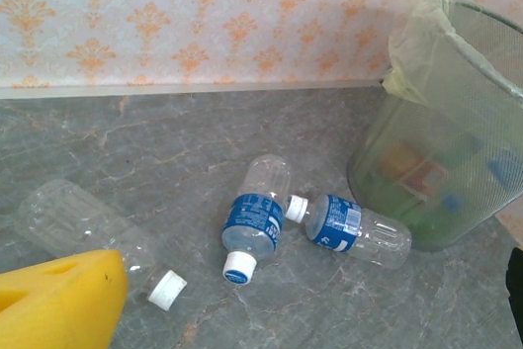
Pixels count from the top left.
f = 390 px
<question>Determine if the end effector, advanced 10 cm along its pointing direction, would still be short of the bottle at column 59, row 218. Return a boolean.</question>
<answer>True</answer>
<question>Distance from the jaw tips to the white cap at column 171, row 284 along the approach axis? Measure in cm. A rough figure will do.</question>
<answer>18 cm.</answer>
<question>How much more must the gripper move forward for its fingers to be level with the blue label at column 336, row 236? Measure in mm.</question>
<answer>293 mm.</answer>
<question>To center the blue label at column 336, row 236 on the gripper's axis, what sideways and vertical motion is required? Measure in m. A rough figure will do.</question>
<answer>Right: 0.03 m, down: 0.25 m.</answer>
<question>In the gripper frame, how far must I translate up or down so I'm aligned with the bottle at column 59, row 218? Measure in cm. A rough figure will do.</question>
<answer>Down: 15 cm.</answer>
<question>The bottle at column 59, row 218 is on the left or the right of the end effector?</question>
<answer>Left.</answer>
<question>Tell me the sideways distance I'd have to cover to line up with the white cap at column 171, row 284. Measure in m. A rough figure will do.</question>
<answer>Left: 0.13 m.</answer>
